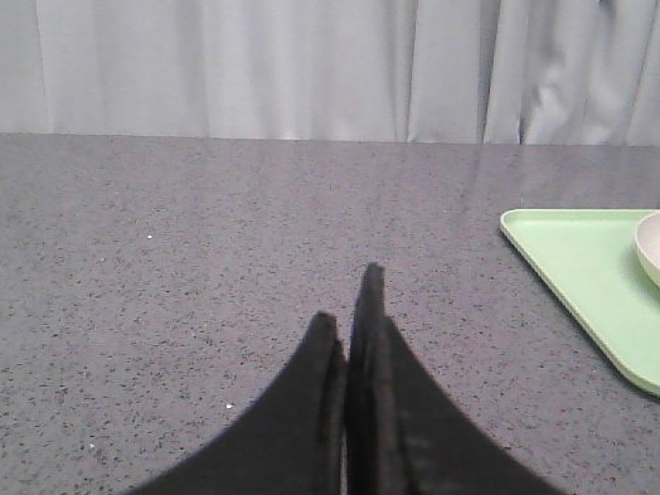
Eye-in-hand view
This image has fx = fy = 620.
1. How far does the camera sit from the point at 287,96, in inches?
It's roughly 30.7 inches from the lens.
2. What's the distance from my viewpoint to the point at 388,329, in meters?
It's about 0.109 meters away.
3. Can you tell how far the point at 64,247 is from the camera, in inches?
Around 20.2 inches.
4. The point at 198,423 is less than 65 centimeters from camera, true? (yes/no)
yes
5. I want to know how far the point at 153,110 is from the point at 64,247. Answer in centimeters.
Close to 30.4 centimeters.
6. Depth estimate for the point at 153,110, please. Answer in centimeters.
Its depth is about 76.7 centimeters.
